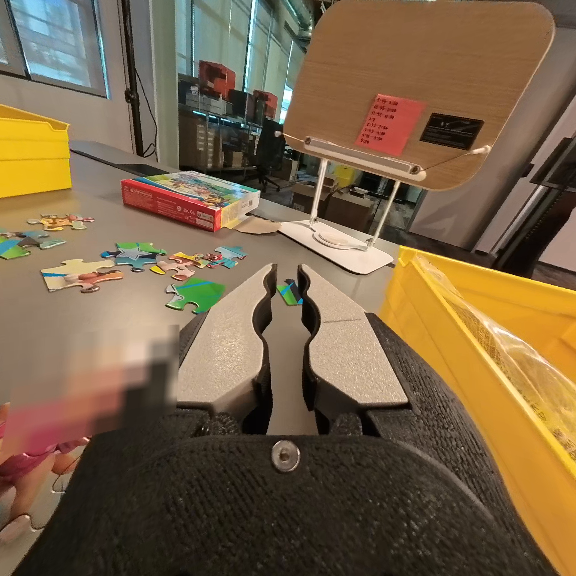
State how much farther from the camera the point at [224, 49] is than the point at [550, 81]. Along the optical axis, the point at [224, 49] is offset behind the point at [550, 81] by 128 centimetres.
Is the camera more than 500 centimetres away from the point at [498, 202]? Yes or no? No
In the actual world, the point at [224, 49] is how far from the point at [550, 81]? Going straight from the point at [224, 49] to the point at [550, 81] covers 445 centimetres.
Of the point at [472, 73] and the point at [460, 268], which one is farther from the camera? Ranking the point at [460, 268] and the point at [472, 73] by depth, the farther comes out as the point at [472, 73].
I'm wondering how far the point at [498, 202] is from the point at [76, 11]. distance from the point at [76, 11] to the point at [498, 202] is roughly 514 centimetres
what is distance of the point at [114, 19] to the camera The estimated depth of the point at [114, 19] from the camera is 251 centimetres.
